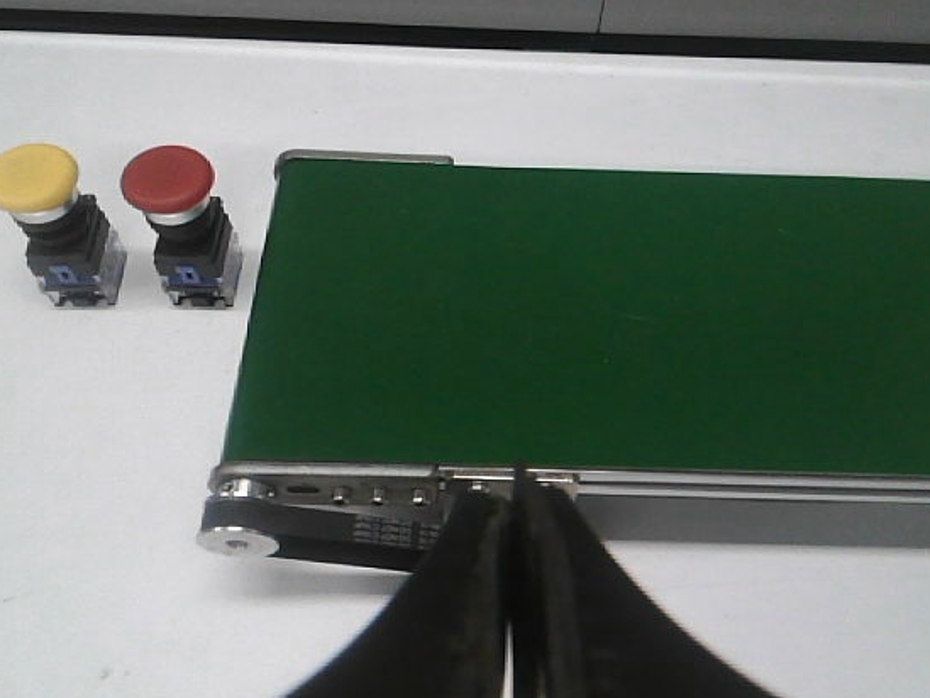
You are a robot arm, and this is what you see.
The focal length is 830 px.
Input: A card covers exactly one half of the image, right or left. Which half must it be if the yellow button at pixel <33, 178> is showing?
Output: right
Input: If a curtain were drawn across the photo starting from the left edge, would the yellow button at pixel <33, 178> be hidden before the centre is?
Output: yes
